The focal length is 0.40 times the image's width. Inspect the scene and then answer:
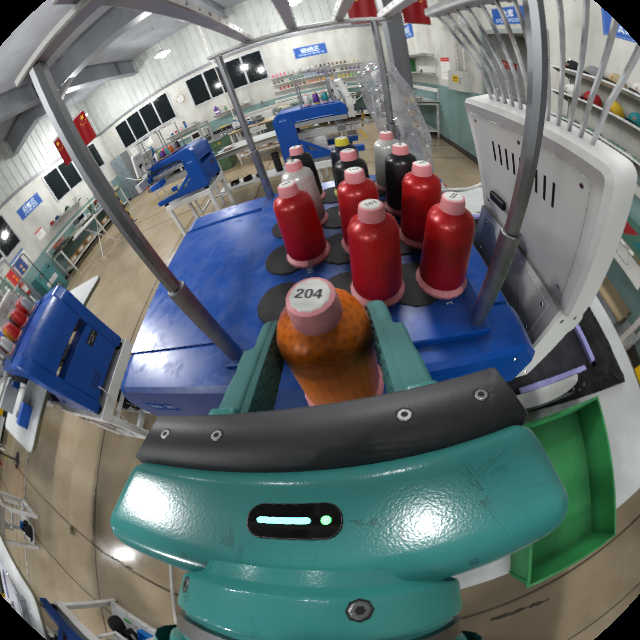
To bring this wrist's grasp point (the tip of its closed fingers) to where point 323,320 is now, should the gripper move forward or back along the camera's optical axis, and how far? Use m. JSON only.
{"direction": "back", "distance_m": 0.043}

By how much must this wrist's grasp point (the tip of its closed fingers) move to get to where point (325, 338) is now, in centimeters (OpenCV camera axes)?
(-0.1, 0.5, -3.7)

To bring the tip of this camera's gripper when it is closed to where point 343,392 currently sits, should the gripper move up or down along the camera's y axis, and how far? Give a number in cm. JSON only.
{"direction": "down", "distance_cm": 3.8}

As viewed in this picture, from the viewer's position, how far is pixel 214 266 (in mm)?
436

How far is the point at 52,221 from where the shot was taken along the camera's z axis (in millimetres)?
3649

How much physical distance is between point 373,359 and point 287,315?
0.06m

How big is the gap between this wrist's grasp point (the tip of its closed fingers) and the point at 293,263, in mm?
220

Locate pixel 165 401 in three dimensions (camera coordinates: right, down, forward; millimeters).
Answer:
(-242, 128, 333)

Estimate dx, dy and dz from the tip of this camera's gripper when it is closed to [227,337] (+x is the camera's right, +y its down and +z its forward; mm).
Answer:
(-103, 16, 110)

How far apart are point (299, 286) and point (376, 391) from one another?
113mm

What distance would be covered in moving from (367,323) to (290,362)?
0.141 feet

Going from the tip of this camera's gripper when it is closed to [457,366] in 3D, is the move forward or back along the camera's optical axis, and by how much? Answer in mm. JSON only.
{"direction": "forward", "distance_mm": 91}

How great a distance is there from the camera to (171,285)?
187 millimetres

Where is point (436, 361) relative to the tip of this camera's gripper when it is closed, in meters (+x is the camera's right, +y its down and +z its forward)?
(0.120, 0.041, 0.094)

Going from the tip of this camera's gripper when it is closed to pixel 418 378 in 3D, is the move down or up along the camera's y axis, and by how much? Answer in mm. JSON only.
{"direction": "down", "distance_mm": 17}

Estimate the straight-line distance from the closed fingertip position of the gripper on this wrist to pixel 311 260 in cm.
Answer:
20.9

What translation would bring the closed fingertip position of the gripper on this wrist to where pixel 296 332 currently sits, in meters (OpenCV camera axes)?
(-0.014, 0.003, -0.033)

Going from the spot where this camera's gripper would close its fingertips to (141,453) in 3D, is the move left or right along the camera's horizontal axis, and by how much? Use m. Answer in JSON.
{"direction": "left", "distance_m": 0.059}

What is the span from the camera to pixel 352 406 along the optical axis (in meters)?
0.06

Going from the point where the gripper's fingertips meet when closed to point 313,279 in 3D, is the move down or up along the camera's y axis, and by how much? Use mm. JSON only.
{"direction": "up", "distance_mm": 22}
